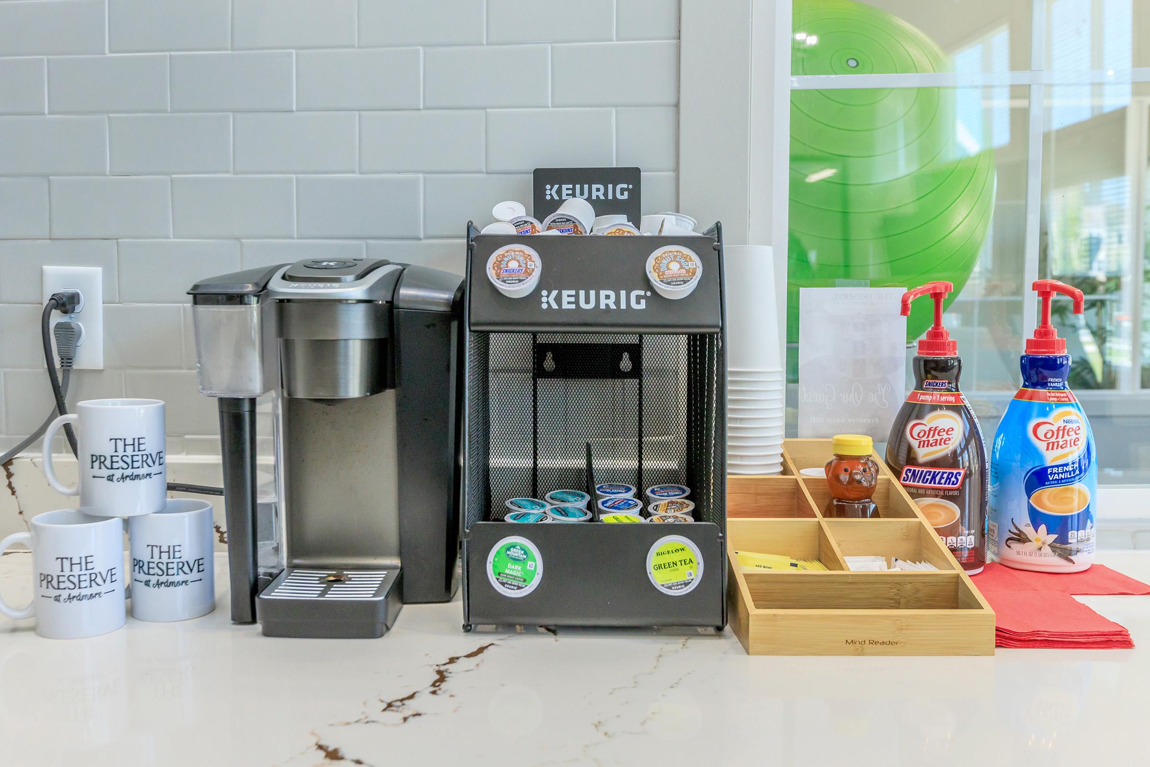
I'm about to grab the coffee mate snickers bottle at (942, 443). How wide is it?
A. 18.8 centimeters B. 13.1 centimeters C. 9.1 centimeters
C. 9.1 centimeters
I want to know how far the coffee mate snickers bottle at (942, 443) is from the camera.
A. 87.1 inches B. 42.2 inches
B. 42.2 inches
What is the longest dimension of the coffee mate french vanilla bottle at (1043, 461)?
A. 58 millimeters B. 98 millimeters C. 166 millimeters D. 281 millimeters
D. 281 millimeters
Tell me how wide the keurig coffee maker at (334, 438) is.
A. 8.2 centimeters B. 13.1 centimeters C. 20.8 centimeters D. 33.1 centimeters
C. 20.8 centimeters
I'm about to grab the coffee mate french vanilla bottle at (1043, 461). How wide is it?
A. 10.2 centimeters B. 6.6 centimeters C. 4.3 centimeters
A. 10.2 centimeters
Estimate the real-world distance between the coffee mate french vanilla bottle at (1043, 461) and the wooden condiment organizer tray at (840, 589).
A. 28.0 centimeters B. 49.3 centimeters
A. 28.0 centimeters
